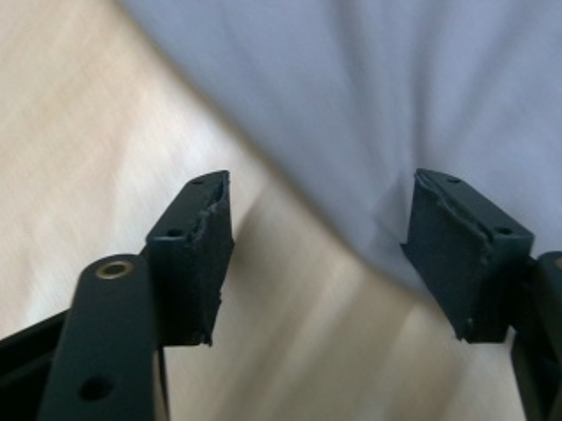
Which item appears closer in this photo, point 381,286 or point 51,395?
point 51,395

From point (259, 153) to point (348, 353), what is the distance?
82mm

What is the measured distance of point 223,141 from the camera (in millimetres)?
154

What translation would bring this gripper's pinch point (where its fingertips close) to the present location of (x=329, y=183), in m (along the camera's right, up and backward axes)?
(0.009, 0.006, -0.039)

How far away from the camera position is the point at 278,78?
14.9 centimetres

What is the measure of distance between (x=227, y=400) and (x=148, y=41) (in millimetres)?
140

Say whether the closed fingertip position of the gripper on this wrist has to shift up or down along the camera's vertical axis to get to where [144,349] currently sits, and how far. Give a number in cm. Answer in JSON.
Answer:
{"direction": "down", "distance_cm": 2.4}

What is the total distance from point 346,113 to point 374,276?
6.4 centimetres

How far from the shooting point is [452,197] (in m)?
0.087

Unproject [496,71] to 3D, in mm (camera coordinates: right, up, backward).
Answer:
(86, 56, -148)

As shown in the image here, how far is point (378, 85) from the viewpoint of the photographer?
148 millimetres

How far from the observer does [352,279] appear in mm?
142

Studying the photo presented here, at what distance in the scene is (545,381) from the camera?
6.3 cm

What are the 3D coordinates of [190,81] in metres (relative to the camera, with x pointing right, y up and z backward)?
(-0.036, 0.051, -0.153)

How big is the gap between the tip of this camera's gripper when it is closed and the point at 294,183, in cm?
4.1

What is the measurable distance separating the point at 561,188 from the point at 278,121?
0.370ft

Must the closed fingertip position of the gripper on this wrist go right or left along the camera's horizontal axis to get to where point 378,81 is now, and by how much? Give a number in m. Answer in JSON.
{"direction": "right", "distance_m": 0.029}

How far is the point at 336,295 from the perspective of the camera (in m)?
0.141

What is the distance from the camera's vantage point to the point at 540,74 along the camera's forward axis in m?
0.147

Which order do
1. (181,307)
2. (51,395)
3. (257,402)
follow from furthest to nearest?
(257,402), (181,307), (51,395)

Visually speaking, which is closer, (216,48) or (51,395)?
(51,395)

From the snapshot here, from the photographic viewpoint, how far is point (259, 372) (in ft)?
0.442

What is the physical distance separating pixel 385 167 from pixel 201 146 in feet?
0.242

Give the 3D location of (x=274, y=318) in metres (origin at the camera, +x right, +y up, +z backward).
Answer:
(-0.002, -0.039, -0.140)

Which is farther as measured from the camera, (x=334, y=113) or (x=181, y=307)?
(x=334, y=113)

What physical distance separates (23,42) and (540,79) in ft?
0.678

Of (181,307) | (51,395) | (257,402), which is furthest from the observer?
(257,402)
